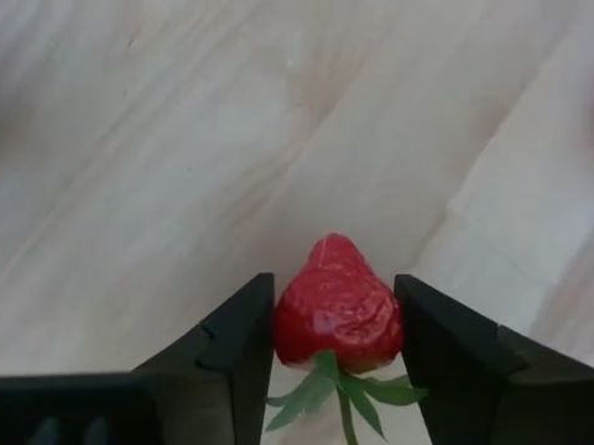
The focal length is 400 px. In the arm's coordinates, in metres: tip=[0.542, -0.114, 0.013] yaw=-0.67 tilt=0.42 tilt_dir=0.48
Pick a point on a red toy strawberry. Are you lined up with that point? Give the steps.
Red toy strawberry: at (337, 309)
Where the gripper would land: (341, 295)
Offset right in the picture ≈ -0.006 m
Offset up in the picture ≈ 0.000 m
Picture right, in the arm's axes = (cos(yaw), sin(yaw)) = (cos(-0.67), sin(-0.67)) = (0.784, -0.621)
Picture up, in the arm's axes = (-sin(yaw), cos(yaw)) = (0.621, 0.784)
Move = offset right · picture right + offset up · picture up = -0.006 · (0.784, -0.621) + 0.000 · (0.621, 0.784) = (-0.005, 0.004) m
Target = tip + move = (0.542, -0.114) + (-0.005, 0.004) = (0.537, -0.110) m
Length of the move = √((-0.005)² + 0.004²) = 0.006 m
Lined up (within 0.02 m)? 0.006 < 0.02, so yes
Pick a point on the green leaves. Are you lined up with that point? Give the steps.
Green leaves: at (339, 387)
Where the gripper would land: (341, 295)
Offset right in the picture ≈ -0.006 m
Offset up in the picture ≈ -0.017 m
Picture right, in the arm's axes = (cos(yaw), sin(yaw)) = (cos(-0.67), sin(-0.67)) = (0.784, -0.621)
Picture up, in the arm's axes = (-sin(yaw), cos(yaw)) = (0.621, 0.784)
Move = offset right · picture right + offset up · picture up = -0.006 · (0.784, -0.621) + (-0.017) · (0.621, 0.784) = (-0.015, -0.010) m
Target = tip + move = (0.542, -0.114) + (-0.015, -0.010) = (0.527, -0.124) m
Length of the move = √((-0.015)² + (-0.010)²) = 0.018 m
Lined up (within 0.02 m)? 0.018 < 0.02, so yes
